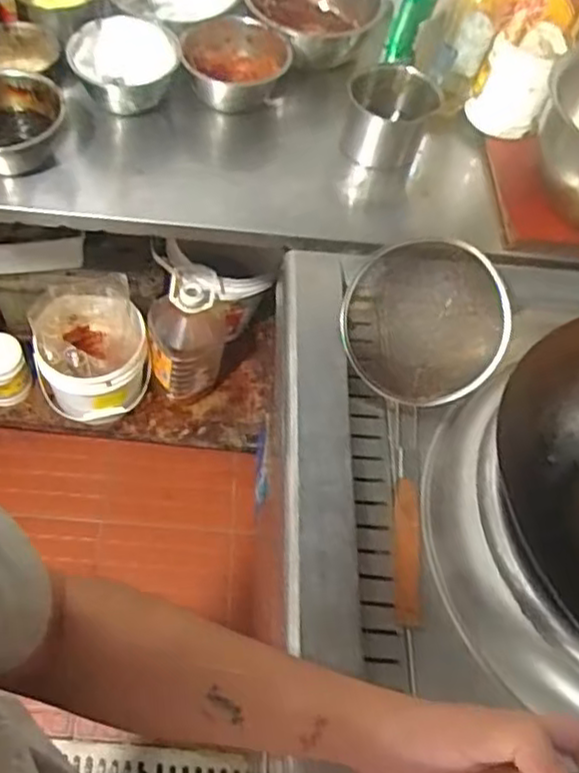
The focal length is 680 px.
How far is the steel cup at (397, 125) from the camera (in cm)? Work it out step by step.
Opposite edges: (391, 63), (391, 171)
Physical size ≈ 16.3 cm
Size in the image = 171 − 63 = 108 px
Distance from the camera = focal length × physical size ÷ size in the image = 680 × 16.3 ÷ 108 = 102.6 cm
